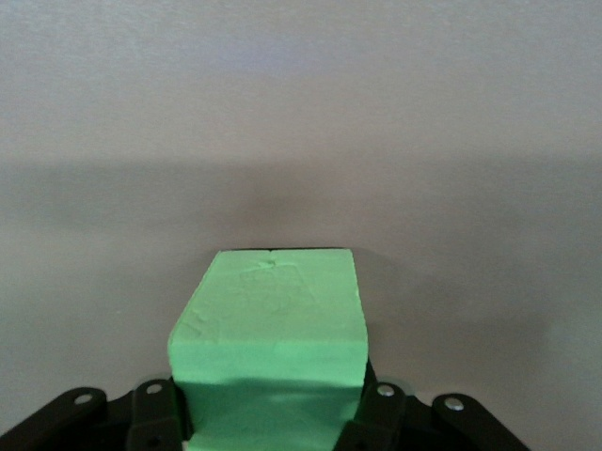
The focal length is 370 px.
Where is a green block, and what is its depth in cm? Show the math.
Position in the image: (268, 340)
Endpoints: (168, 349), (367, 349)
Size in the image = 367 - 168 = 199 px
Actual size ~ 6.0 cm
Depth = focal length * actual size / size in the image = 370 * 6.0 / 199 = 11.2 cm
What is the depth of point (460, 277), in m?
0.171
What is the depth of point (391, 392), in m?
0.113
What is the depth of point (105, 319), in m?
0.191
